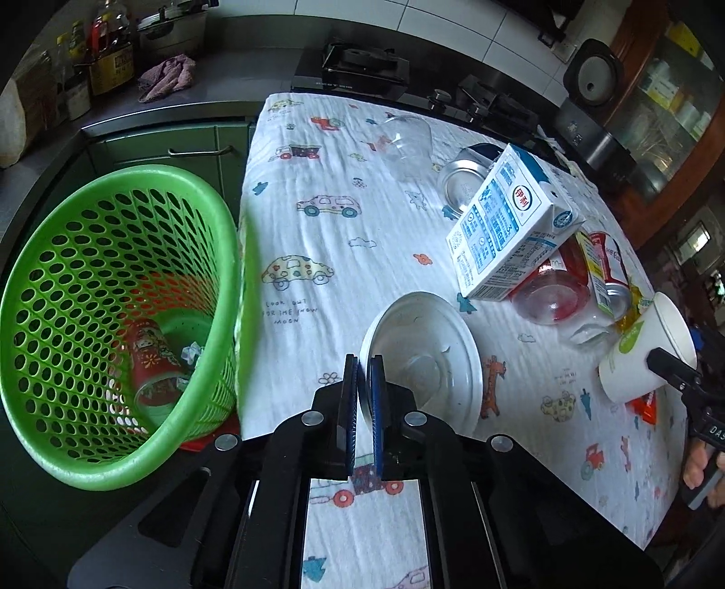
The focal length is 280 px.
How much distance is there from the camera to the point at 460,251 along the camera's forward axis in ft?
0.706

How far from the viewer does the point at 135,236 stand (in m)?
0.227

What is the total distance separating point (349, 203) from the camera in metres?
0.232

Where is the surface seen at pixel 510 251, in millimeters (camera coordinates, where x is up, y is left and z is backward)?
(26, -91, -158)

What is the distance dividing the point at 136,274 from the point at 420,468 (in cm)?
36.8

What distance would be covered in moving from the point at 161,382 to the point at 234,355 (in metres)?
0.189

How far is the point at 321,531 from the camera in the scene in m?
0.107

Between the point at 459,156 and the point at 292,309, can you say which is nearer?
the point at 292,309

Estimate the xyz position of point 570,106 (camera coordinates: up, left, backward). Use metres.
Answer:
(0.598, -0.660, -0.561)

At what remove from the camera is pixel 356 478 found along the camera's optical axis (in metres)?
0.128

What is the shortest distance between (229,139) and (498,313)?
48.3 centimetres

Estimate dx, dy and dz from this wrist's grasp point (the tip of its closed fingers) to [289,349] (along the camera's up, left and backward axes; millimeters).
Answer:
(2, 44, -27)

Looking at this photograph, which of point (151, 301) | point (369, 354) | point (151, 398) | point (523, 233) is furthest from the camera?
point (151, 301)

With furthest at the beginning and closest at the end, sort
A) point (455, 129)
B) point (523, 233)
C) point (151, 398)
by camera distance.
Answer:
point (455, 129)
point (151, 398)
point (523, 233)

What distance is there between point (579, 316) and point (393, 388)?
0.196 m

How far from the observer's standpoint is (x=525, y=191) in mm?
140

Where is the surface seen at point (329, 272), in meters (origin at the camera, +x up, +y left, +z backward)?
(0.013, 0.025, -0.191)

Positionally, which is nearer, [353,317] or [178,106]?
[353,317]

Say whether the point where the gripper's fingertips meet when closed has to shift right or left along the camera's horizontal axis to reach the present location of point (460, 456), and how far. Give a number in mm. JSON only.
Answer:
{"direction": "right", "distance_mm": 25}

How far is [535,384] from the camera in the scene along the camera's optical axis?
0.186 metres

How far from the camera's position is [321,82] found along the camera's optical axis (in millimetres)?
415

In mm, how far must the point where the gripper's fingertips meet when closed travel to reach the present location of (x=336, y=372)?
34

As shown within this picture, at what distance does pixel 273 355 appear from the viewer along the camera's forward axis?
15.3 cm

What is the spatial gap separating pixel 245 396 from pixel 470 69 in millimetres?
1084

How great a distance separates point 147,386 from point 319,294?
245 mm

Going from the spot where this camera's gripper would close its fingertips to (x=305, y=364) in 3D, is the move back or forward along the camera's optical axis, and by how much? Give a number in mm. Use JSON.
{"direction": "forward", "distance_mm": 25}

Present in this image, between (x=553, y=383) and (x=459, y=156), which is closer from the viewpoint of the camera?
(x=553, y=383)
